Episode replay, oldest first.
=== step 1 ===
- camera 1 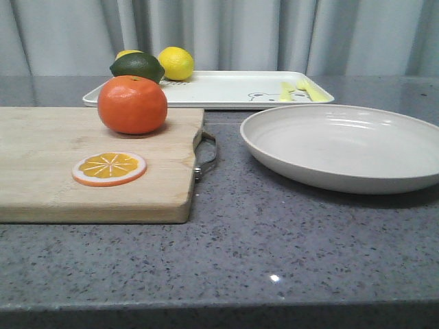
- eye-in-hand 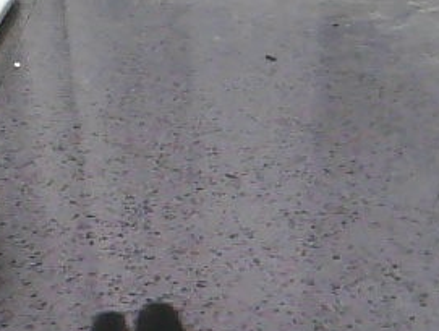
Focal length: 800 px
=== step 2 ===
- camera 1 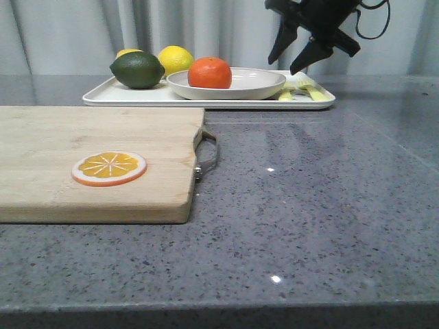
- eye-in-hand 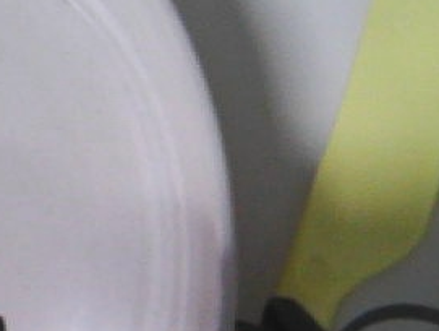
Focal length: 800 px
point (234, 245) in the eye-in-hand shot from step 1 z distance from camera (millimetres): 312
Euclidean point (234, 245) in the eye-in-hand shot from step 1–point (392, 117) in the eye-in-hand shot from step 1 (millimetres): 166
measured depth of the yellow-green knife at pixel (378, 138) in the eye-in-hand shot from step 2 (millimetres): 154
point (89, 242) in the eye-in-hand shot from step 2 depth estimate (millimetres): 177
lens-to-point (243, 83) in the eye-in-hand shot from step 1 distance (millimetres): 479
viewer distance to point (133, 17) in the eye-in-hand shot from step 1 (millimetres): 602
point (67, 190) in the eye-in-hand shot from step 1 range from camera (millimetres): 345
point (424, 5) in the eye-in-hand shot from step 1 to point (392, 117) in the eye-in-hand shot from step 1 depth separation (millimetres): 222
